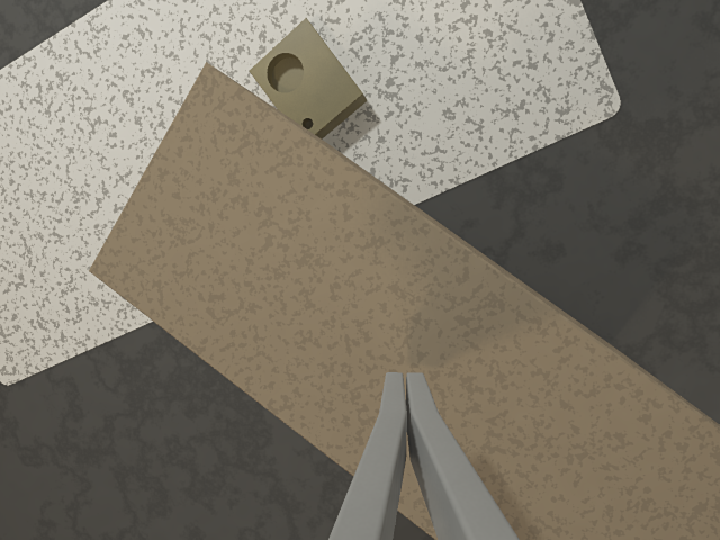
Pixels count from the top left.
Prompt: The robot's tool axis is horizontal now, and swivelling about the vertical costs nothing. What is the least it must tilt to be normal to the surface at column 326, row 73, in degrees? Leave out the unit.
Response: 90

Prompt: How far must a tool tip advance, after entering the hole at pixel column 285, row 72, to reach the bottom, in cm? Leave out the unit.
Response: 1

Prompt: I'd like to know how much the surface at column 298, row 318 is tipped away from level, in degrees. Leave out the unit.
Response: 0

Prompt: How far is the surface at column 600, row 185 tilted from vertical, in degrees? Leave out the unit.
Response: 90

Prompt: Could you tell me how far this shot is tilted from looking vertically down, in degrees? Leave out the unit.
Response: 12

